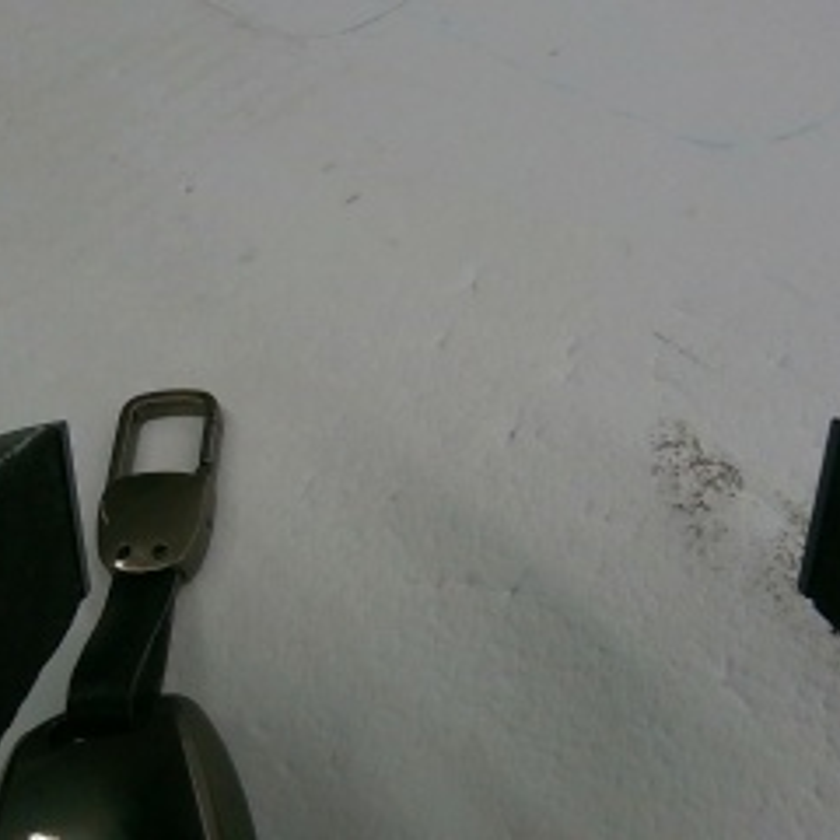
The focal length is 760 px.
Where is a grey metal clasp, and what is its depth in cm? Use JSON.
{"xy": [155, 509], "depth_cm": 14.3}
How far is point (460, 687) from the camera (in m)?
0.130
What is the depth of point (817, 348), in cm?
16.6
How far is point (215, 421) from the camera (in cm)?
15.8
